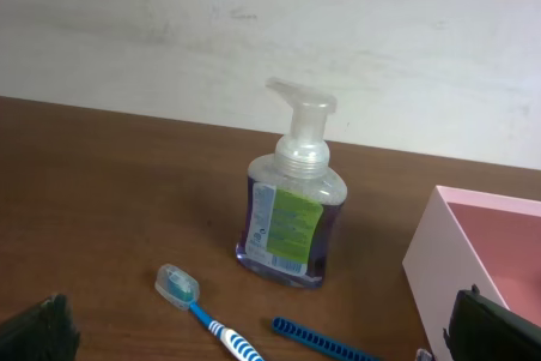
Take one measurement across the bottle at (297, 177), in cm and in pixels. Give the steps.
Real span ≈ 16.4 cm
Edge pixels: (275, 279), (317, 91)
Span in pixels = √((317 - 275)² + (279 - 91)²) = 193 px
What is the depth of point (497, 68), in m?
0.574
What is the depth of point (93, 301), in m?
0.299
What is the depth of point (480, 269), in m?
0.254
